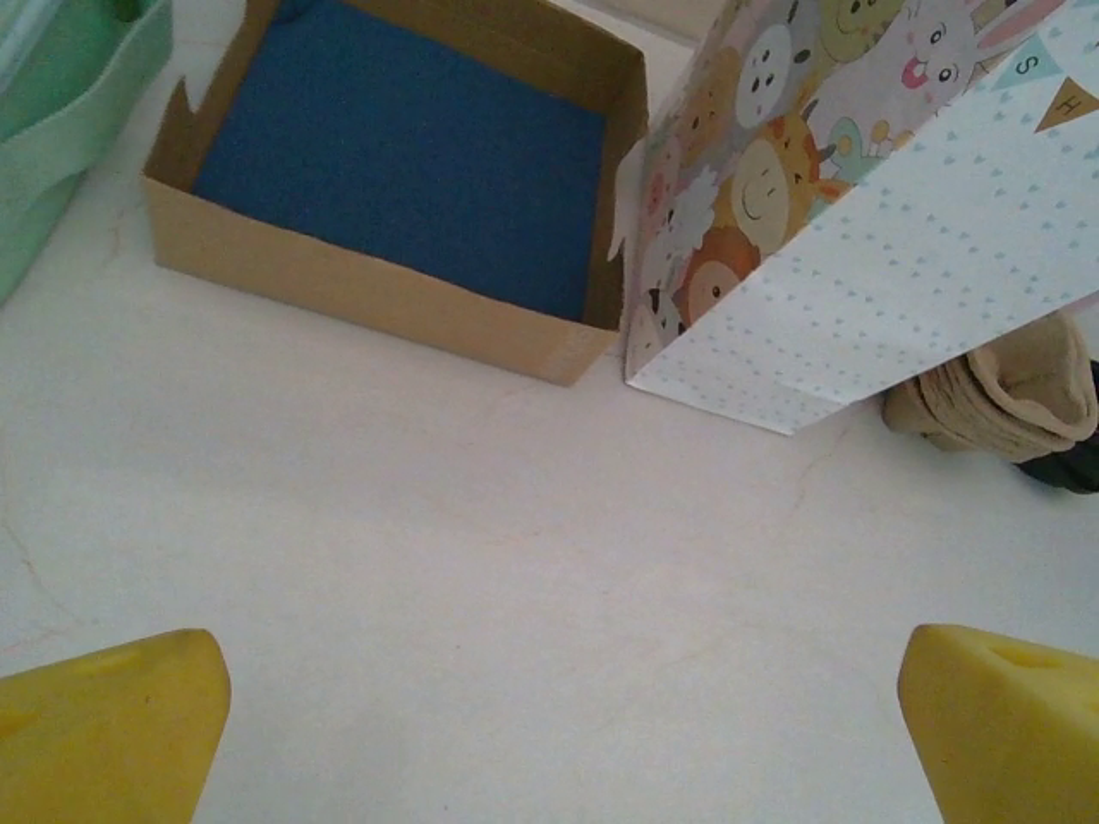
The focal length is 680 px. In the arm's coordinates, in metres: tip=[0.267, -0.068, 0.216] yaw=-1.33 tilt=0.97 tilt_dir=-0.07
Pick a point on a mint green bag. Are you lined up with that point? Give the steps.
Mint green bag: pixel (78, 81)
Going straight down, the gripper lands at: (354, 714)
Gap right in the picture ≈ -0.141 m
Gap up in the picture ≈ 0.224 m
Picture right, in the arm's axes = (cos(yaw), sin(yaw)) = (cos(-1.33), sin(-1.33)) = (0.238, -0.971)
Picture up, in the arm's axes = (-sin(yaw), cos(yaw)) = (0.971, 0.238)
Move = gap right × picture right + gap up × picture up = -0.141 × (0.238, -0.971) + 0.224 × (0.971, 0.238) = (0.184, 0.190) m
Goal = tip + move = (0.267, -0.068) + (0.184, 0.190) = (0.451, 0.122) m
Distance to move = √(0.184² + 0.190²) = 0.264 m
Lined up (within 0.02 m)? 0.264 ≥ 0.02, so no
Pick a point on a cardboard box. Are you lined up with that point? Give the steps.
Cardboard box: pixel (528, 42)
Going straight down, the gripper lands at: (354, 714)
Gap right in the picture ≈ 0.053 m
Gap up in the picture ≈ 0.372 m
Picture right, in the arm's axes = (cos(yaw), sin(yaw)) = (cos(-1.33), sin(-1.33)) = (0.238, -0.971)
Picture up, in the arm's axes = (-sin(yaw), cos(yaw)) = (0.971, 0.238)
Move = gap right × picture right + gap up × picture up = 0.053 × (0.238, -0.971) + 0.372 × (0.971, 0.238) = (0.374, 0.037) m
Goal = tip + move = (0.267, -0.068) + (0.374, 0.037) = (0.641, -0.031) m
Distance to move = √(0.374² + 0.037²) = 0.376 m
Lined up (within 0.02 m)? 0.376 ≥ 0.02, so no
